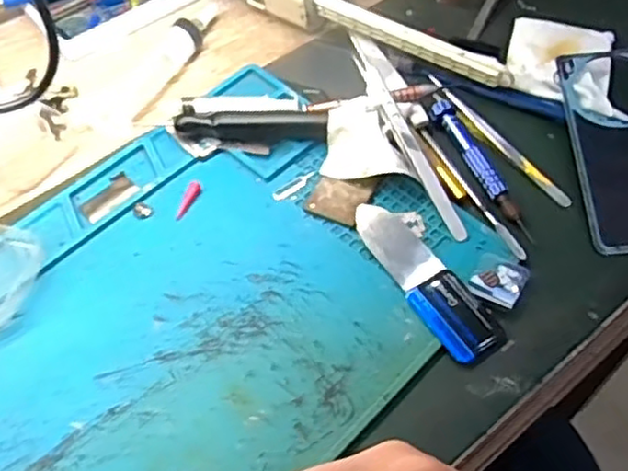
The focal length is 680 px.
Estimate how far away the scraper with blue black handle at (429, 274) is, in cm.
41.4
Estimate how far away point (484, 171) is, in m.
0.45
